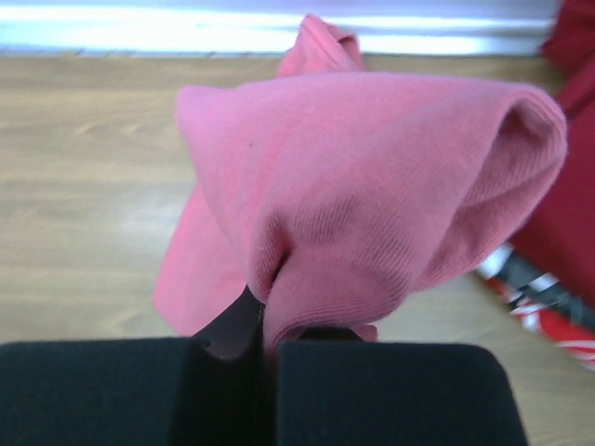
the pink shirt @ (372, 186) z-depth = 76mm
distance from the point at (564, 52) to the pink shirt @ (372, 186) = 230mm
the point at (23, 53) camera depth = 323mm
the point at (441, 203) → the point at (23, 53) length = 400mm
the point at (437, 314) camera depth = 287mm
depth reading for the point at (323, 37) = 270mm
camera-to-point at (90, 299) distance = 324mm
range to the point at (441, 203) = 76mm
